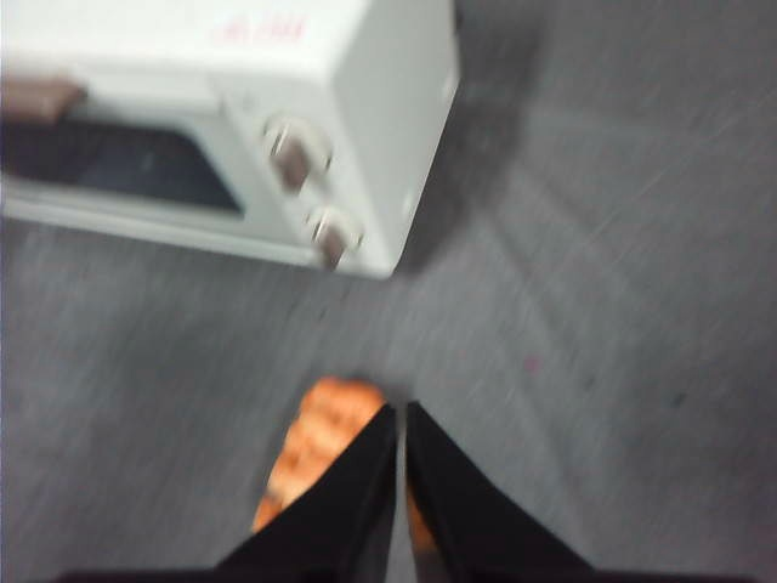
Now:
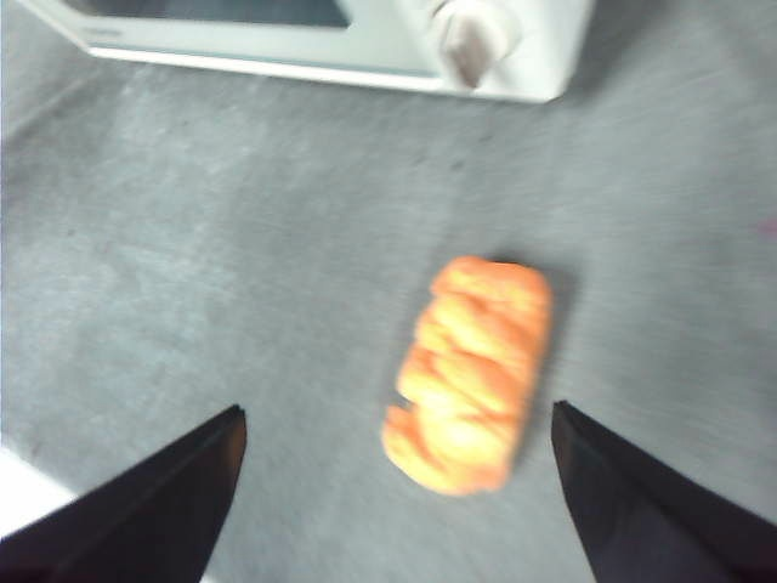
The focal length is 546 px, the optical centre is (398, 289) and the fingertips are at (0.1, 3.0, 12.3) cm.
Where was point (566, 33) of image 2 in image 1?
[395, 237]
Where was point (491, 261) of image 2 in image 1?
[345, 380]
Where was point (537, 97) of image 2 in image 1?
[377, 277]
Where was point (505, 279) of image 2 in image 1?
[355, 393]
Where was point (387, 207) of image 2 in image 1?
[265, 345]
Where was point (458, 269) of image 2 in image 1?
[321, 387]
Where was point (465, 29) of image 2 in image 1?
[328, 232]
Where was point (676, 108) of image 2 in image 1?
[473, 285]
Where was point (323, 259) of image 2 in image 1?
[206, 385]
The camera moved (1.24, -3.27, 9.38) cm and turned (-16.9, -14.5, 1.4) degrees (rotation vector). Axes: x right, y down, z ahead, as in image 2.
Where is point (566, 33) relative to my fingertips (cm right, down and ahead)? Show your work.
Match in image 1: (395, 237)
Lens distortion: small
Corrected for the turn = (395, 237) rotated by (16.9, 14.5, -1.4) degrees = (539, 57)
Parallax in x = 539 - 566 = -27 px
Pixels from centre = 539 - 398 = 141 px
Depth = (focal length * move right - pixels from centre * move ahead) / parallax = (546 * 1.24 - 141 * 9.38) / (-27) = (677.04 - 1322.58) / (-27) = -645.54 / (-27) = 23.9 cm
Right of the camera = (x - centre x) * depth / focal length = (566 - 398) * 23.9 / 546 = 7.4 cm
Down from the camera = (y - centre y) * depth / focal length = (33 - 289) * 23.9 / 546 = -11.2 cm
Offset = (right, down, depth) - fingertips = (7.4, -11.2, 23.9) - (0.1, 3.0, 12.3) = (7.3, -14.2, 11.6) cm
Would closing now pinch that exact spot? no
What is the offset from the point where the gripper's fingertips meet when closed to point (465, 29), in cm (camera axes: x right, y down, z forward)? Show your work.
Match in image 1: (328, 232)
Lens distortion: small, but the point shifts too little to triangulate reliably
Depth ≈ 22.4 cm
Right of the camera = (x - centre x) * depth / focal length = (465 - 398) * 22.4 / 546 = 2.7 cm
Down from the camera = (y - centre y) * depth / focal length = (29 - 289) * 22.4 / 546 = -10.7 cm
Offset = (right, down, depth) - fingertips = (2.7, -10.7, 22.4) - (0.1, 3.0, 12.3) = (2.6, -13.7, 10.1) cm
Would closing now pinch that exact spot? no
